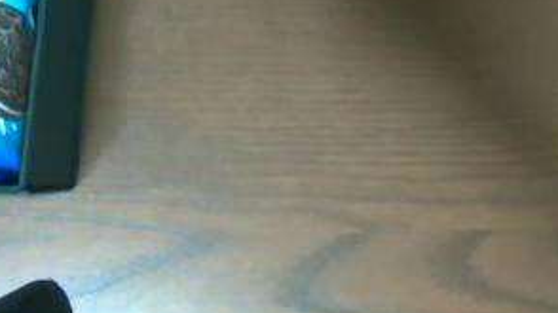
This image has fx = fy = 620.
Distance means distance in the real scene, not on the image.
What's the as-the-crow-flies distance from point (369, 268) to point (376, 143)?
0.074 meters

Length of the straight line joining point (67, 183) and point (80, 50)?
0.070 meters

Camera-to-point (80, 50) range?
0.339 meters

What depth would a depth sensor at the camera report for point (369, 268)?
0.364 meters

